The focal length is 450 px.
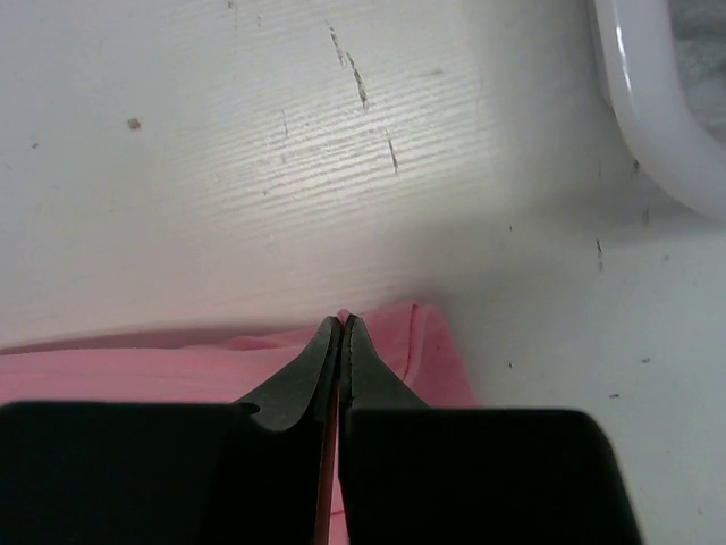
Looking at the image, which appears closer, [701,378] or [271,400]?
[271,400]

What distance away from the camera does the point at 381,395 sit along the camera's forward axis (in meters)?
0.08

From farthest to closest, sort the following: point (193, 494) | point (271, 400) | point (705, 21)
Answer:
point (705, 21) > point (271, 400) > point (193, 494)

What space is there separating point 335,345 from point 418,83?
0.438ft

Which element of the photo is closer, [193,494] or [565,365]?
[193,494]

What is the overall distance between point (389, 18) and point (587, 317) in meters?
0.16

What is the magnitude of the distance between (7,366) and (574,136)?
316 millimetres

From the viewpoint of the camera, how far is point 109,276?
0.23 metres

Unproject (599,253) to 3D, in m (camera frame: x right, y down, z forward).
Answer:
(0.107, -0.012, 0.199)

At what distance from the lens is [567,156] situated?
0.634 ft

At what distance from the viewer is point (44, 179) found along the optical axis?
224 millimetres

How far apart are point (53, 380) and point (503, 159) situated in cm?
26.4

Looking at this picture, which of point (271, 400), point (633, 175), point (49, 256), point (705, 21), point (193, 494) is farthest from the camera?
point (49, 256)

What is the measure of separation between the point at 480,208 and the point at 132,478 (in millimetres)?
190

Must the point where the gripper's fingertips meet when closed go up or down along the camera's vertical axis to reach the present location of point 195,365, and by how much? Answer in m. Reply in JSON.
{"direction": "down", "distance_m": 0.027}

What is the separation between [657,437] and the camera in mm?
212

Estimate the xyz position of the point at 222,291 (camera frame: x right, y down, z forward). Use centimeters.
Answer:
(-7.1, 0.6, 22.4)

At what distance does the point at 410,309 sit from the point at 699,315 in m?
0.13

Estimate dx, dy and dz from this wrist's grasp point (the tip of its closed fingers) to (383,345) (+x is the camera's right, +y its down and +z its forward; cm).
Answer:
(1.6, 1.5, 6.2)

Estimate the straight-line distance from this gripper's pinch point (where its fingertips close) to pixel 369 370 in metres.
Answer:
0.05

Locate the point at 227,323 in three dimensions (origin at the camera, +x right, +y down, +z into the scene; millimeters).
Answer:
(-70, 22, 227)

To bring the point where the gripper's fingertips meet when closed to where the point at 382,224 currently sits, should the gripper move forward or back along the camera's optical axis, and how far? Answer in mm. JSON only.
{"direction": "forward", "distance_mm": 59}

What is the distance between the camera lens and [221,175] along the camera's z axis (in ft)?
0.70

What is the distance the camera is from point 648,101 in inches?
3.70

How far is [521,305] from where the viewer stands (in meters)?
0.21

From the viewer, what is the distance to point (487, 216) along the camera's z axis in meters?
0.20

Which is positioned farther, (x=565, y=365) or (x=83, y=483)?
(x=565, y=365)
